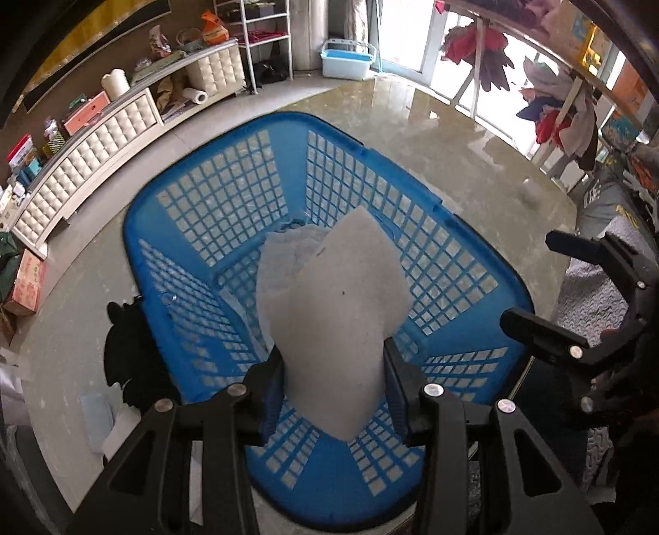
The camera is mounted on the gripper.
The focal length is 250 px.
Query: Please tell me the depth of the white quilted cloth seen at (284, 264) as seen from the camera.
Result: 24.6 centimetres.
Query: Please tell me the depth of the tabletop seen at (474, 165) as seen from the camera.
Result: 36.4 centimetres.
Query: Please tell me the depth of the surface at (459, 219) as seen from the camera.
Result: 14.0 centimetres.
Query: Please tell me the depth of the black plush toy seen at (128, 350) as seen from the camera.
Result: 18.2 centimetres.
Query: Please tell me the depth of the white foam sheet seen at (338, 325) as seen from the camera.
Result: 10.0 centimetres.
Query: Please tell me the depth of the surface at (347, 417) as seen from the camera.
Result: 10.0 centimetres.
